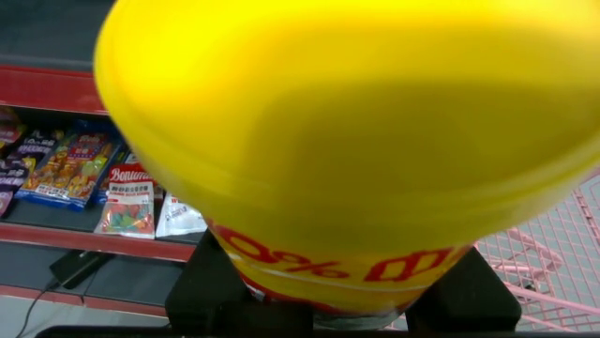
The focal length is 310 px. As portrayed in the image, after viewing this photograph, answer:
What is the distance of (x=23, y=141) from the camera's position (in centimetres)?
76.7

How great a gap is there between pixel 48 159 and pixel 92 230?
0.224 meters

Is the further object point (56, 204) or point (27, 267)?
point (27, 267)

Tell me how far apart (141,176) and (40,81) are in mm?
392

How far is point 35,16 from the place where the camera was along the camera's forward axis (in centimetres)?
36.7

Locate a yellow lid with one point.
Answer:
(347,122)

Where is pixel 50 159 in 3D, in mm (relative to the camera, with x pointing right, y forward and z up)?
(-573, 713, 27)

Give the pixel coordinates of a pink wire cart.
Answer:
[553,272]

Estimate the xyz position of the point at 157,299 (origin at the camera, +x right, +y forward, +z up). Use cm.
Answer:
(-42.8, 94.3, -39.4)

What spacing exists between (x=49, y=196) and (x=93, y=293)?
44.9 centimetres

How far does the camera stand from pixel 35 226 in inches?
25.65

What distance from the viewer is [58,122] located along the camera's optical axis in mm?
793

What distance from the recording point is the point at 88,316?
996mm

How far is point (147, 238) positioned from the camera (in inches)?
25.00

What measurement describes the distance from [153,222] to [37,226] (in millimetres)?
250

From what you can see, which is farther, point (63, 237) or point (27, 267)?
point (27, 267)

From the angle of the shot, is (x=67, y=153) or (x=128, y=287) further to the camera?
(x=128, y=287)

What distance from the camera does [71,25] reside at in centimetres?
35.3

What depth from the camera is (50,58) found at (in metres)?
0.306
